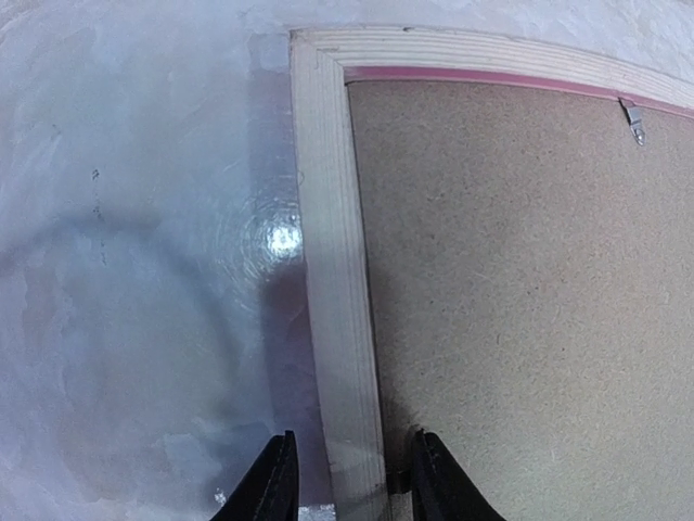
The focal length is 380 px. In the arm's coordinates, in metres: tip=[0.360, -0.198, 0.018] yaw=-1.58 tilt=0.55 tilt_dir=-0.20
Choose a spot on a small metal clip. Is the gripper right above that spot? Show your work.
Small metal clip: pixel (632, 111)
Where the gripper would land: (352, 450)
Gap right in the picture ≈ 0.112 m
Gap up in the picture ≈ 0.108 m
Picture right, in the arm's axes = (cos(yaw), sin(yaw)) = (cos(-1.58), sin(-1.58)) = (-0.009, -1.000)
Picture up, in the arm's axes = (-sin(yaw), cos(yaw)) = (1.000, -0.009)
Move = gap right * picture right + gap up * picture up = 0.112 * (-0.009, -1.000) + 0.108 * (1.000, -0.009) = (0.107, -0.113) m
Goal = tip + move = (0.360, -0.198) + (0.107, -0.113) = (0.467, -0.311) m
Length of the move = sqrt(0.107^2 + (-0.113)^2) = 0.156 m
Lined up (within 0.02 m)? 0.156 >= 0.02, so no
